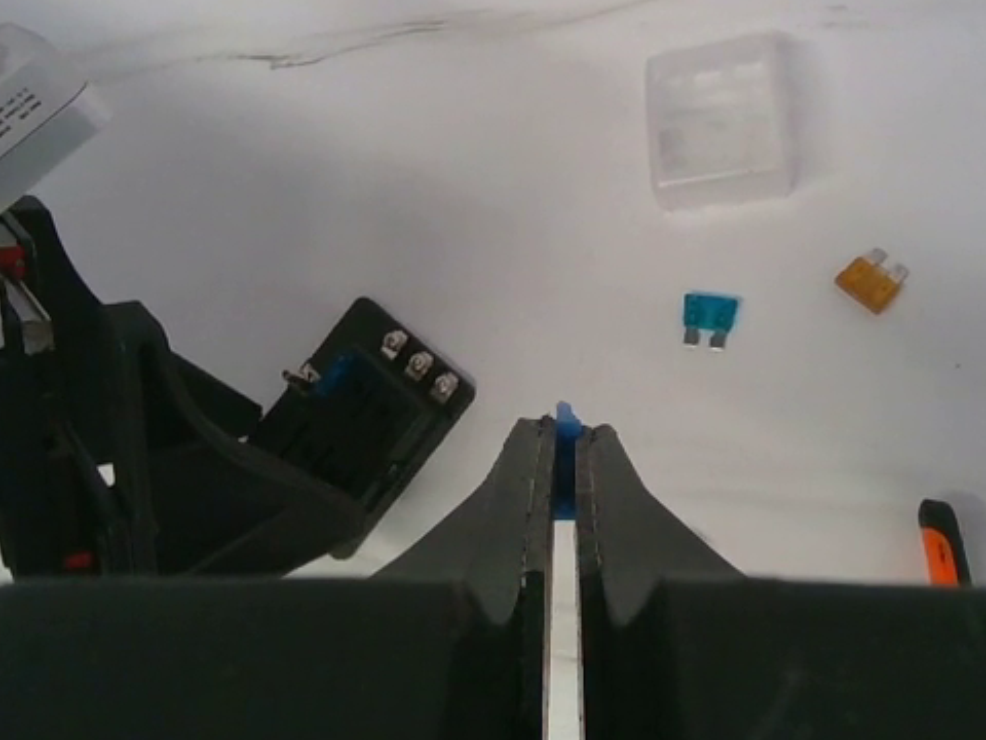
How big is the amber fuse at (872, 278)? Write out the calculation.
Real span: about 1.9 cm
Edges: (851, 262), (896, 295)
Apparent span = sqrt((896 - 851)^2 + (295 - 262)^2) = 56 px
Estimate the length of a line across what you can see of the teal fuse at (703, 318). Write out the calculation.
Real span: about 1.8 cm
Edges: (683, 316), (734, 323)
Apparent span = sqrt((734 - 683)^2 + (323 - 316)^2) = 51 px
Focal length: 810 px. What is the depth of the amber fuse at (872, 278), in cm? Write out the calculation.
Depth = focal length * real span / apparent span = 810 * 1.9 / 56 = 27.5 cm
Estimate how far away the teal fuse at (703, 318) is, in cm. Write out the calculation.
Depth = focal length * real span / apparent span = 810 * 1.8 / 51 = 28.6 cm
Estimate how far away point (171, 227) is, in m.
0.390
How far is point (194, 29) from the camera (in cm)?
42.3
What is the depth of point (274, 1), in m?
0.409
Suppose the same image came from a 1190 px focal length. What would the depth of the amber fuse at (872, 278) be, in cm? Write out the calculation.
Depth = focal length * real span / apparent span = 1190 * 1.9 / 56 = 40.4 cm
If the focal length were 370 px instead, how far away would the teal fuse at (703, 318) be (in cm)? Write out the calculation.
Depth = focal length * real span / apparent span = 370 * 1.8 / 51 = 13.1 cm
